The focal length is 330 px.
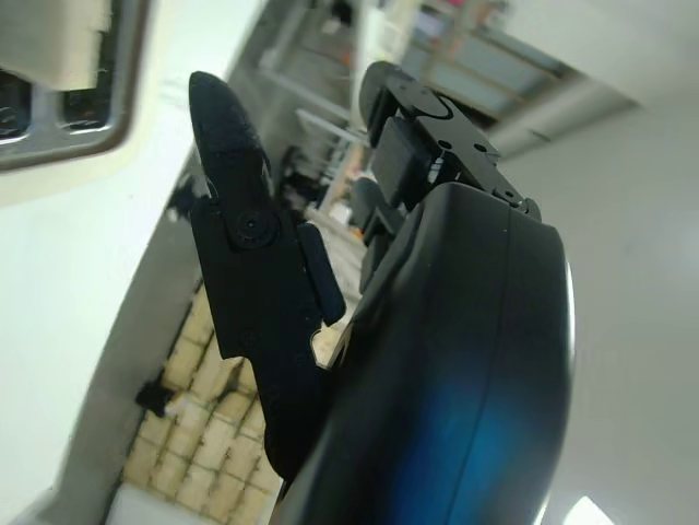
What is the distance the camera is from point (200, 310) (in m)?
2.91
